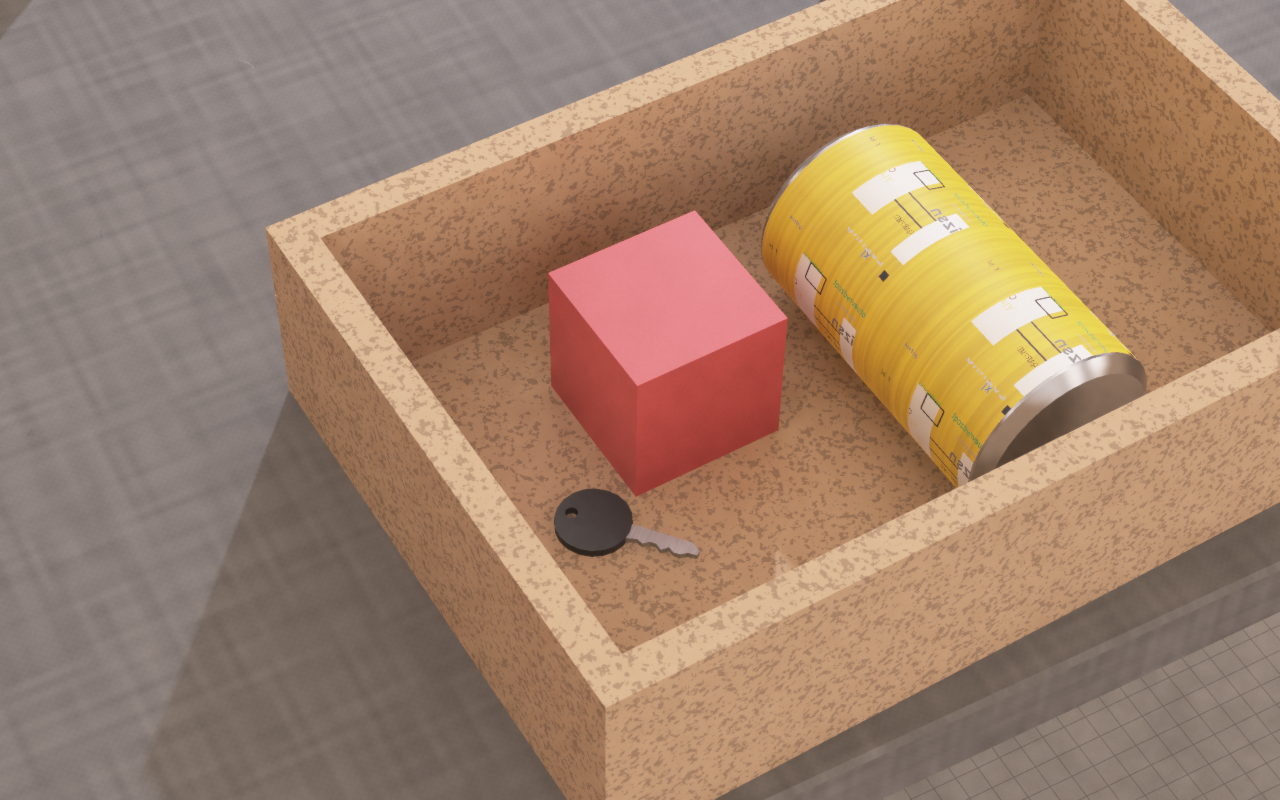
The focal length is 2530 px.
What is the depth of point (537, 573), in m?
0.677
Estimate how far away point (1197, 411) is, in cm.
71.7
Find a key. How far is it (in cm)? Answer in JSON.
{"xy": [608, 527], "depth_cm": 77.4}
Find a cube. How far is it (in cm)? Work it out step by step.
Position in the image: (666, 351)
Endpoints: (618, 243), (718, 457)
Size in the image = sqrt((718 - 618)**2 + (457 - 243)**2) = 236 px
Physical size ~ 7.4 cm
Depth = focal length * physical size / size in the image = 2530 * 7.4 / 236 = 79.3 cm
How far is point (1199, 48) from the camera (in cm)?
81.6
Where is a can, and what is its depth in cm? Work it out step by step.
Position in the image: (940, 303)
Endpoints: (860, 377), (1019, 239)
Size in the image = sqrt((1019 - 860)**2 + (377 - 239)**2) = 211 px
Physical size ~ 6.5 cm
Depth = focal length * physical size / size in the image = 2530 * 6.5 / 211 = 77.9 cm
